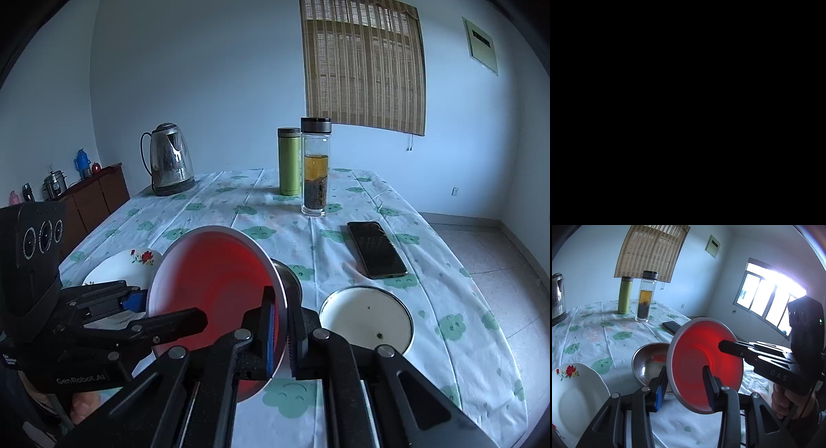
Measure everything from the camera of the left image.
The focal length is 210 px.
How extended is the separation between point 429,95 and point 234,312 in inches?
91.65

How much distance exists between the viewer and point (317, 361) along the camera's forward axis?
2.71 inches

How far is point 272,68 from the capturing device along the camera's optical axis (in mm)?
1360

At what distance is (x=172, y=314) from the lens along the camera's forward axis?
0.117 m

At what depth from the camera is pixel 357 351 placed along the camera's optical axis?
0.235 feet

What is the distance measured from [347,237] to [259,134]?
63.53 inches

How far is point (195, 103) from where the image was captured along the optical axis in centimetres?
155.4

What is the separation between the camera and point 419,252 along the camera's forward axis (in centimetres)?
34.5

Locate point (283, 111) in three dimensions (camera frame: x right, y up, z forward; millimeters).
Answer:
(54, 1065, 1581)

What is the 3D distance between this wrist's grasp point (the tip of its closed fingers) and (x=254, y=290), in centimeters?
3.1

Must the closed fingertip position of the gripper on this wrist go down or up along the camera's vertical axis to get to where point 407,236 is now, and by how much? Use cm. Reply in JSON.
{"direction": "up", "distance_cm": 3.9}

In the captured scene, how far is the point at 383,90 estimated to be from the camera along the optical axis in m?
1.360

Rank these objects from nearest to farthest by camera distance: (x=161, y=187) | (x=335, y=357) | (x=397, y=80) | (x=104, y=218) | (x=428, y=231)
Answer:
(x=335, y=357) < (x=428, y=231) < (x=161, y=187) < (x=397, y=80) < (x=104, y=218)

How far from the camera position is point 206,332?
154 mm

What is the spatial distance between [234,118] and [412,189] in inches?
73.27

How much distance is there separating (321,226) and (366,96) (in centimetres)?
171.5

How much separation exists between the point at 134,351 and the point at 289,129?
538 millimetres

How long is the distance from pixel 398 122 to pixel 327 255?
6.186 ft

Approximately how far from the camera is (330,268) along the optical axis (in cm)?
32.9

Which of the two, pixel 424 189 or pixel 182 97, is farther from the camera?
pixel 424 189

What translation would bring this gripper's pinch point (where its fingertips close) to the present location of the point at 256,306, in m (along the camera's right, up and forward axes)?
(-0.016, -0.014, 0.020)

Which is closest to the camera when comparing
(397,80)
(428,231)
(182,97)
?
(428,231)

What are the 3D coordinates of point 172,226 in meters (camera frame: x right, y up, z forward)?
(-0.252, 0.024, 0.464)

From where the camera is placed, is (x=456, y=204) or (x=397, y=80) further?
(x=456, y=204)

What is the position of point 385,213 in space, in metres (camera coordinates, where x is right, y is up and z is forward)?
(0.272, 0.059, 0.477)

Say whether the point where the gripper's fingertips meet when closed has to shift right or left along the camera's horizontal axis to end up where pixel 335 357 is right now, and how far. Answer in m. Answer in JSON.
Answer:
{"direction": "right", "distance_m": 0.020}

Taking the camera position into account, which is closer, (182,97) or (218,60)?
(218,60)
